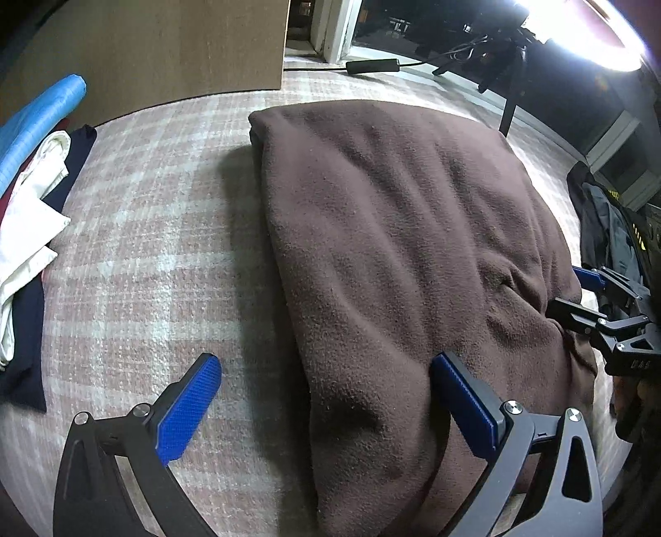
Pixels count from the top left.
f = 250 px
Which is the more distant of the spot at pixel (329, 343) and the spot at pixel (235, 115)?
Between the spot at pixel (235, 115) and the spot at pixel (329, 343), the one that lies farther from the camera is the spot at pixel (235, 115).
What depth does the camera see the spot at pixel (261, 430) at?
Measured from the camera, the spot at pixel (261, 430) is 0.098 m away.
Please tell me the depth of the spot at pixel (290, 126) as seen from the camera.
The camera is separated from the spot at pixel (290, 126) by 0.136 m.
